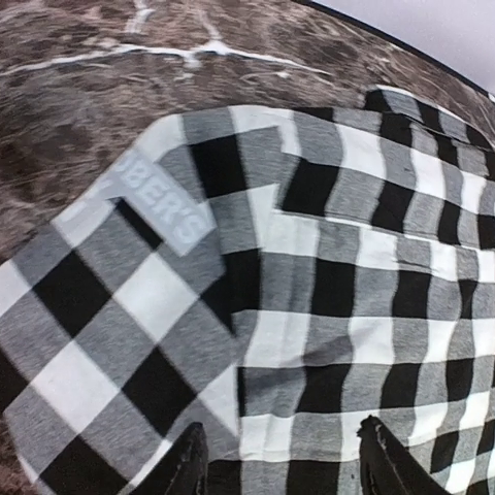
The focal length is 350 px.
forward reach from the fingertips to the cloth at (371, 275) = 6.8in.
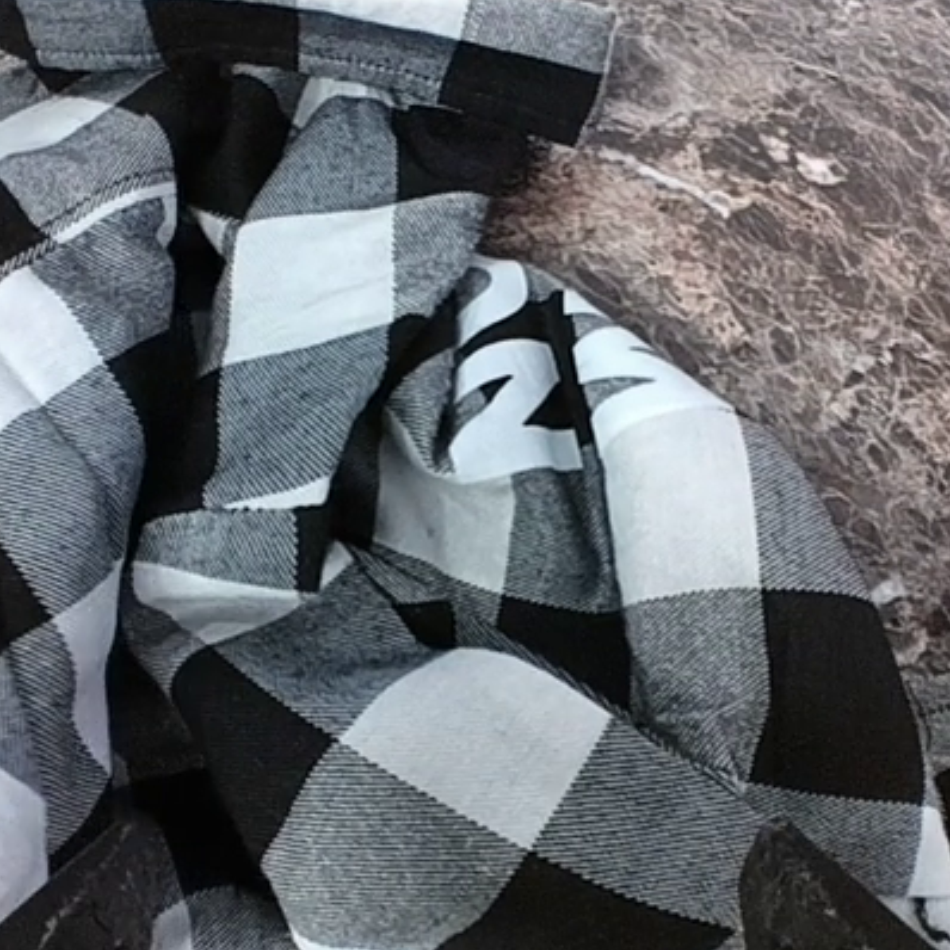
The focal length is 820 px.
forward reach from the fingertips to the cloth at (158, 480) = 3.2in.
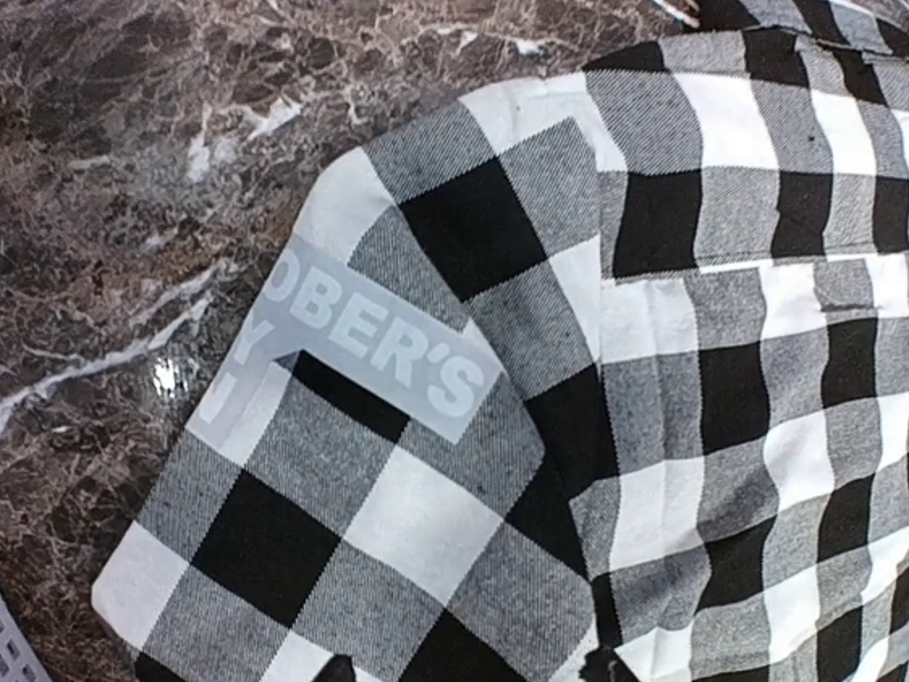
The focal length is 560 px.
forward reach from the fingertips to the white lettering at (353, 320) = 3.4in.
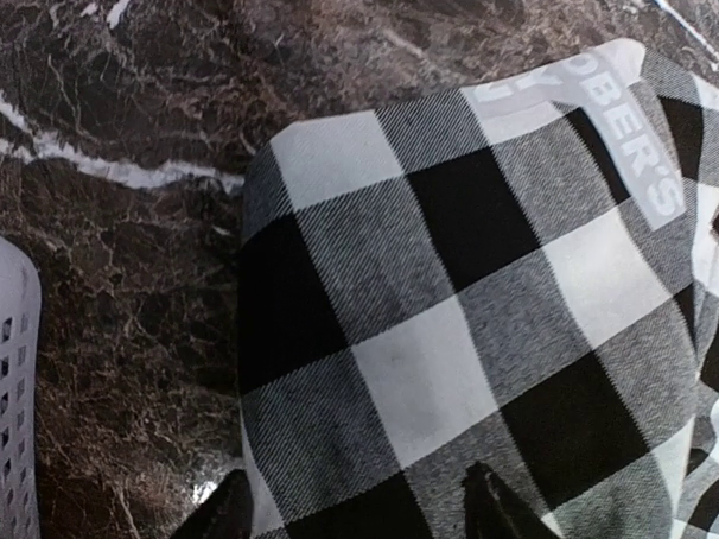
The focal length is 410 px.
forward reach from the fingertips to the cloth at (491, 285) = 1.7in.
